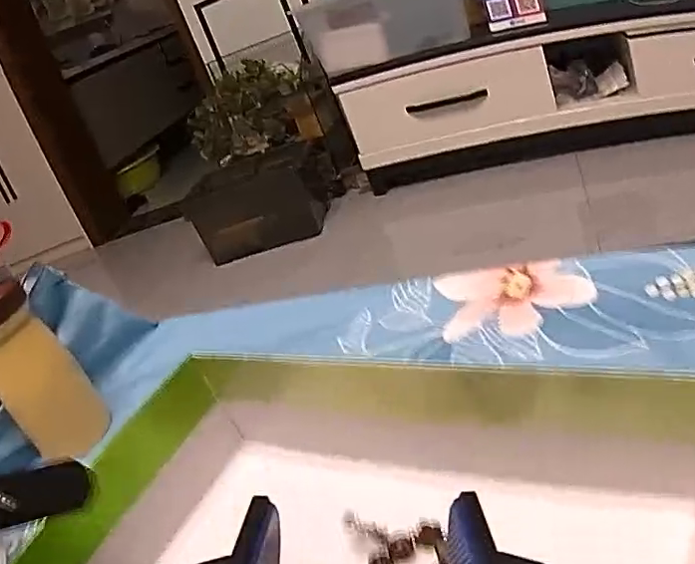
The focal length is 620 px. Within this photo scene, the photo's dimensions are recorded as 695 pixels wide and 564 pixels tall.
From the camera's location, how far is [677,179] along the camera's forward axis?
1371mm

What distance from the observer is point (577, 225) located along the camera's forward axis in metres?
1.343

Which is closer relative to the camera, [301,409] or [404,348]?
[301,409]

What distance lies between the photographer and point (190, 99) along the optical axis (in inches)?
145.53

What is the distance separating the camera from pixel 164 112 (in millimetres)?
3464

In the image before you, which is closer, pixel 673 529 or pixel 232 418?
pixel 673 529

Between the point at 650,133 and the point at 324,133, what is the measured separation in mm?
1002

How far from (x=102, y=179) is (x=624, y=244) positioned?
234.3 cm

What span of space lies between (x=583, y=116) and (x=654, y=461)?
61.83 inches

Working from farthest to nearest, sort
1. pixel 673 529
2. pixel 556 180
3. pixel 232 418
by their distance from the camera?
1. pixel 556 180
2. pixel 232 418
3. pixel 673 529

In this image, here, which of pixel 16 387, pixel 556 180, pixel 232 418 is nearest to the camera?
pixel 232 418

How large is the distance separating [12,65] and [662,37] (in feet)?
8.021

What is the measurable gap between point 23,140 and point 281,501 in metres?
2.670

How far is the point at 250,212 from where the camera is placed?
1.790 meters

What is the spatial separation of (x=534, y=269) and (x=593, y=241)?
0.947m

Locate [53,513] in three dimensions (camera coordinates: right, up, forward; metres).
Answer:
(-0.099, -0.074, 0.176)

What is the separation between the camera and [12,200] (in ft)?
8.653

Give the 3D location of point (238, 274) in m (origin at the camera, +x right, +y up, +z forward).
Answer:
(-0.315, 0.025, 1.767)

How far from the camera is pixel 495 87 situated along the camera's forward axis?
1.604m

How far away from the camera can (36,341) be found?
409mm

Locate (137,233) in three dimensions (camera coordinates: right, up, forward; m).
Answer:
(-0.941, 0.232, 2.644)

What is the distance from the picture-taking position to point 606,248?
3.998 feet

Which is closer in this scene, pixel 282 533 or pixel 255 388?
pixel 282 533
